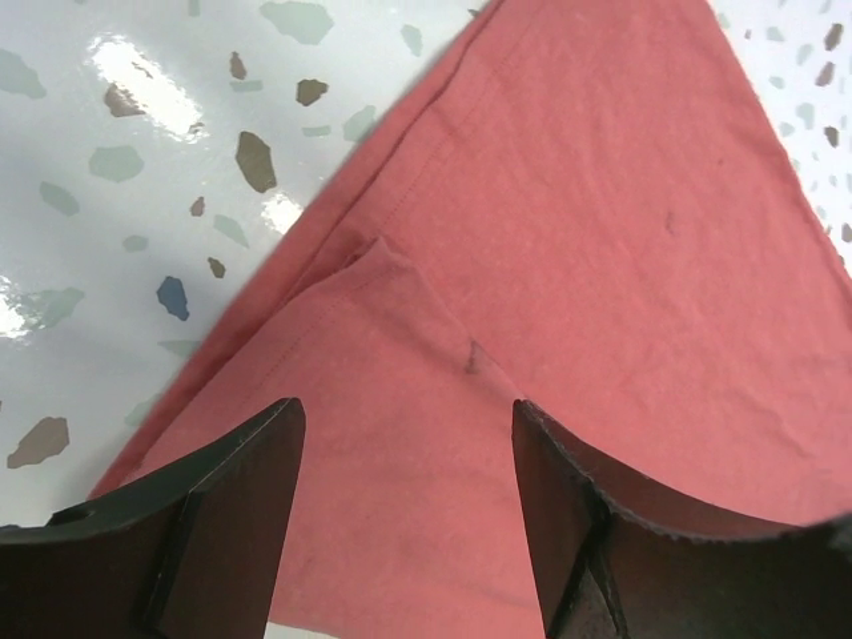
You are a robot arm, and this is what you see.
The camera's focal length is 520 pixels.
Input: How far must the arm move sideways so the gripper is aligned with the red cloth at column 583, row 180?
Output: Right by 82mm
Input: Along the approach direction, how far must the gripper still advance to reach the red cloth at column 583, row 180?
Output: ~140mm
